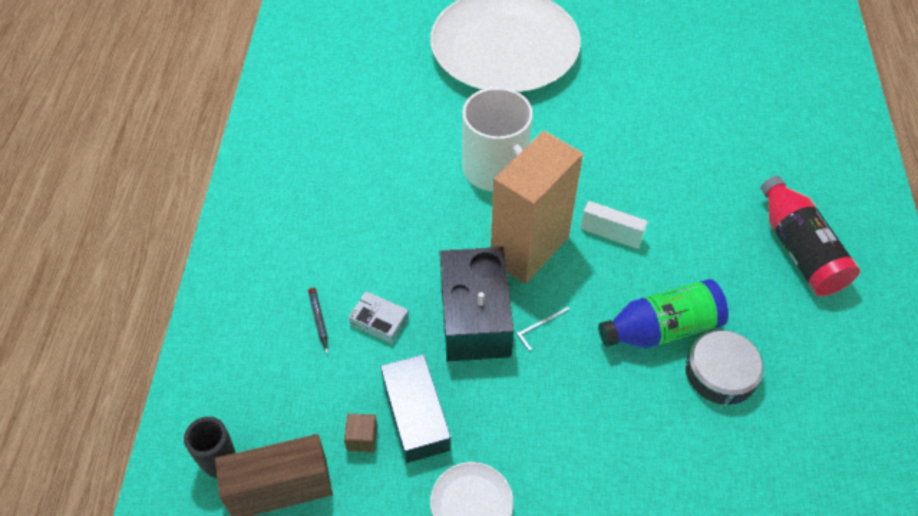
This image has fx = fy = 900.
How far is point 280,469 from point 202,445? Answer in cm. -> 12
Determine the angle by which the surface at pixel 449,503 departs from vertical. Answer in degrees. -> 89
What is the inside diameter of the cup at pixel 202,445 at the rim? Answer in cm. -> 4
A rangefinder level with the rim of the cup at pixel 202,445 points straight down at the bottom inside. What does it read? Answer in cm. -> 6
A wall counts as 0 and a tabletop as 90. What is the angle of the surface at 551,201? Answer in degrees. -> 0
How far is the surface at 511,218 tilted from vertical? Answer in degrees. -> 0
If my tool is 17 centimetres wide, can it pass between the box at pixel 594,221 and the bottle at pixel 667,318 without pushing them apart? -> no
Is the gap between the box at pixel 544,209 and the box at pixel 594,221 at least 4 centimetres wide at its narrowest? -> no
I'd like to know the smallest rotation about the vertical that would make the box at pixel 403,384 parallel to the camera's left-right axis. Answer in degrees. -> 73
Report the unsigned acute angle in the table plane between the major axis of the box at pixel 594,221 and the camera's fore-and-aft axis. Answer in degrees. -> 66
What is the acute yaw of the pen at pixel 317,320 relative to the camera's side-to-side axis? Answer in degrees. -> 73
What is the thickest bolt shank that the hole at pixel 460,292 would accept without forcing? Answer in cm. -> 2
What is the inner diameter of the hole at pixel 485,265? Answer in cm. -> 4
